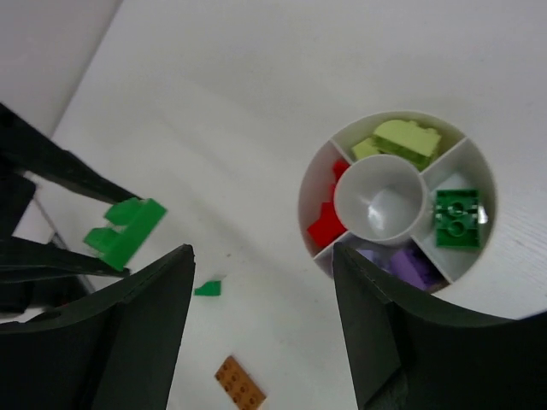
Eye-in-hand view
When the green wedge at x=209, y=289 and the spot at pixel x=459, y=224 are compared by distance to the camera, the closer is the spot at pixel x=459, y=224.
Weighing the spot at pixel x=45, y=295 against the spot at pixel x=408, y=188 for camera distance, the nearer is the spot at pixel x=408, y=188.
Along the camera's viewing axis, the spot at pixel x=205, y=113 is 497mm out.
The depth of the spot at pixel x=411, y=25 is 365mm.
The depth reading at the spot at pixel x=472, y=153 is 236mm.
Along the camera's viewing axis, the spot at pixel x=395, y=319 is 73mm out.
